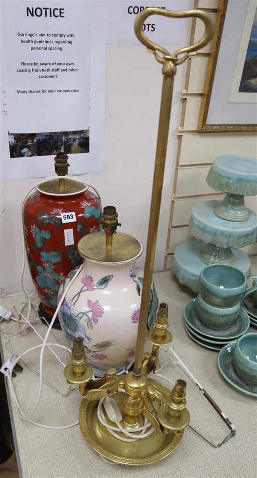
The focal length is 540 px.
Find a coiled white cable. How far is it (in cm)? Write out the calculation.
Location: (121, 428)
Edges: (97, 412), (145, 437)
Span in pixels = sqrt((145 - 97)**2 + (437 - 412)**2) = 54 px
Real span ~ 9.6 cm
Distance from the camera = focal length * real span / span in pixels = 540 * 9.6 / 54 = 96.0 cm
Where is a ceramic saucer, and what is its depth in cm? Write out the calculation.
Location: (213, 332)
Edges: (184, 317), (246, 330)
Span in pixels = sqrt((246 - 184)**2 + (330 - 317)**2) = 63 px
Real span ~ 14.3 cm
Distance from the camera = focal length * real span / span in pixels = 540 * 14.3 / 63 = 122.6 cm
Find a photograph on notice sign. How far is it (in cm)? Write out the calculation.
Location: (48, 143)
Edges: (9, 146), (88, 141)
Span in pixels = sqrt((88 - 9)**2 + (146 - 141)**2) = 79 px
Real span ~ 17.5 cm
Distance from the camera = focal length * real span / span in pixels = 540 * 17.5 / 79 = 119.6 cm
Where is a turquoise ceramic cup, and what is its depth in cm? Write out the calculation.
Location: (216, 314)
Edges: (196, 310), (236, 318)
Span in pixels = sqrt((236 - 196)**2 + (318 - 310)**2) = 41 px
Real span ~ 8.9 cm
Distance from the camera = focal length * real span / span in pixels = 540 * 8.9 / 41 = 117.2 cm
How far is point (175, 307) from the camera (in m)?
1.313
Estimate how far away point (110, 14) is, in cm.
112.3
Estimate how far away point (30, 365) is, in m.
1.118
